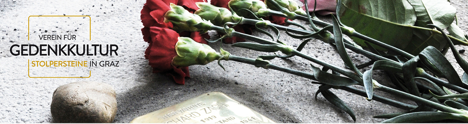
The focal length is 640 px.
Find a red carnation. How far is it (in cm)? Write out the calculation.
Location: (165, 54)
Opposite edges: (153, 26), (177, 83)
Apparent span = √((177 - 153)² + (83 - 26)²) = 62 px
Physical span ≈ 5.2 cm
Depth = focal length · physical span / apparent span = 640 · 5.2 / 62 = 53.7 cm
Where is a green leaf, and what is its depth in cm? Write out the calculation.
Location: (342, 46)
Opposite edges: (331, 16), (360, 75)
Apparent span = √((360 - 331)² + (75 - 16)²) = 66 px
Physical span ≈ 5.1 cm
Depth = focal length · physical span / apparent span = 640 · 5.1 / 66 = 49.5 cm
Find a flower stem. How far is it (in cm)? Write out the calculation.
Location: (312, 78)
Opposite edges: (229, 56), (413, 108)
Apparent span = √((413 - 229)² + (108 - 56)²) = 191 px
Physical span ≈ 16.1 cm
Depth = focal length · physical span / apparent span = 640 · 16.1 / 191 = 53.9 cm
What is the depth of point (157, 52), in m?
0.543
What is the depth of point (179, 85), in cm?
59.5
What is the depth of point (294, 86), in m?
0.599
